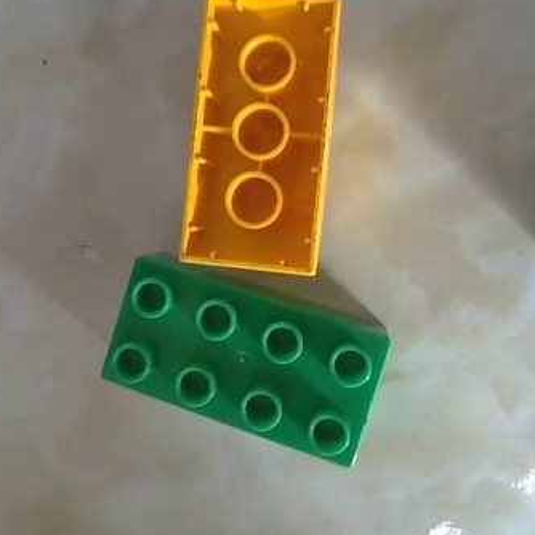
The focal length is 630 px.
To bring the green brick at (245, 361) over to the orange brick at (261, 132), does the robot need to move it down or up in the image?
Answer:
Up.
Would the fingertips undershoot the level of the orange brick at (261, 132) were the gripper moved 20 cm forward along its axis? (yes/no)
Answer:
No.
After the gripper moves 2 cm in its pointing direction, are the fingertips short of the point level with the green brick at (245, 361)? (yes/no)
Answer:
Yes.
